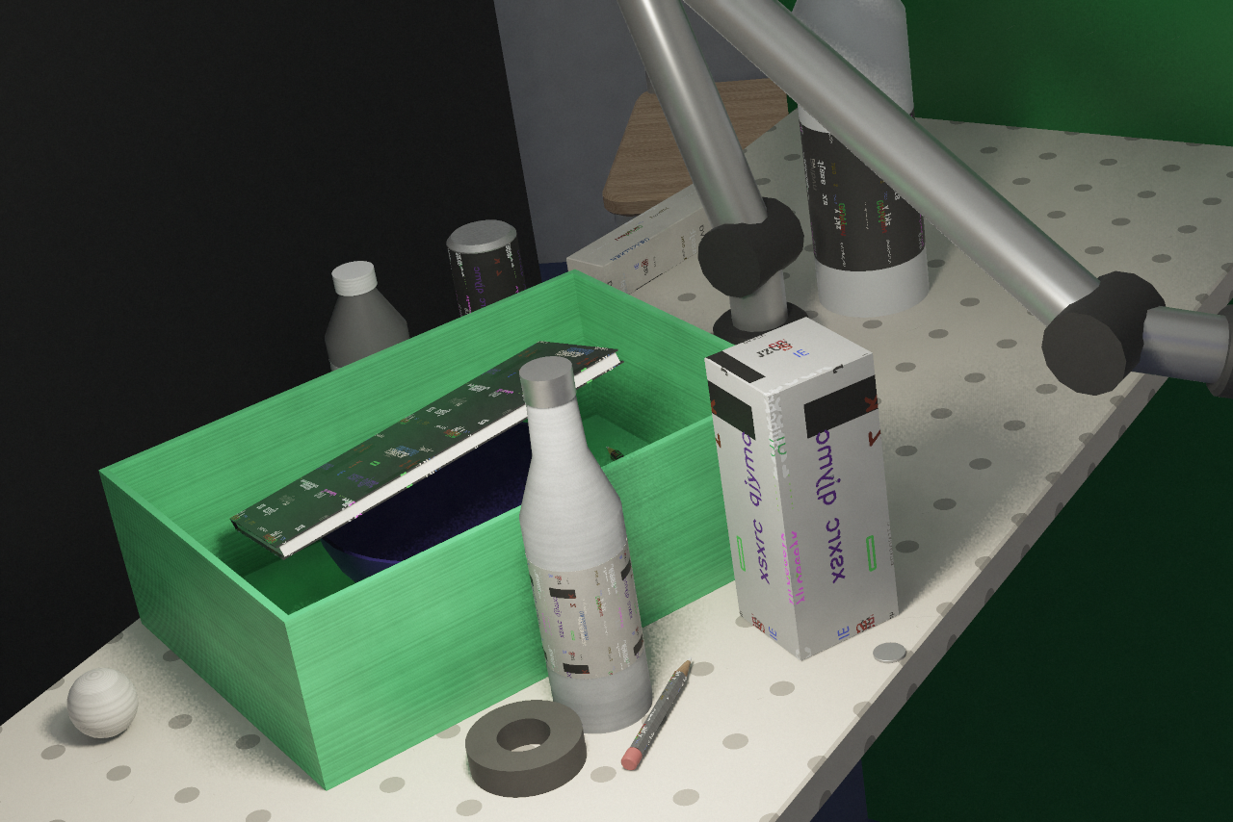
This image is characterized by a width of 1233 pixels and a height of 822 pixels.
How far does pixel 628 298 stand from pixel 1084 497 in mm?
800

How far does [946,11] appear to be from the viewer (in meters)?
2.110

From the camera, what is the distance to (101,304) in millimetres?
2012

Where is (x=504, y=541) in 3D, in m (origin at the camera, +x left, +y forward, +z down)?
(0.067, 1.400, 0.078)

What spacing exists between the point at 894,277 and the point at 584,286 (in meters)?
0.273

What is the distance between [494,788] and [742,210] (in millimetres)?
542

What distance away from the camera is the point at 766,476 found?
1381mm

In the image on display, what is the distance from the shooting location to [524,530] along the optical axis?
134.6 centimetres

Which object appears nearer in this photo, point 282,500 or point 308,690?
point 308,690

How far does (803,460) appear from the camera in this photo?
1374 mm

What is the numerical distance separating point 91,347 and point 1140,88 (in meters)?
0.936

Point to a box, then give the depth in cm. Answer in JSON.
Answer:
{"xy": [803, 485], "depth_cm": 138.1}

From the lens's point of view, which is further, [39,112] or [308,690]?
[39,112]

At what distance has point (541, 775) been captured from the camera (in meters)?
1.344

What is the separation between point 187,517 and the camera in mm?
1567

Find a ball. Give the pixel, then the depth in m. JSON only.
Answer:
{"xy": [102, 703], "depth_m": 1.438}

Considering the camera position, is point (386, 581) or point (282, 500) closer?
point (386, 581)

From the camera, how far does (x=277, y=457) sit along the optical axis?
1593 mm

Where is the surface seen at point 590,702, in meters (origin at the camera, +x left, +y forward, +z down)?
(0.015, 1.383, 0.172)
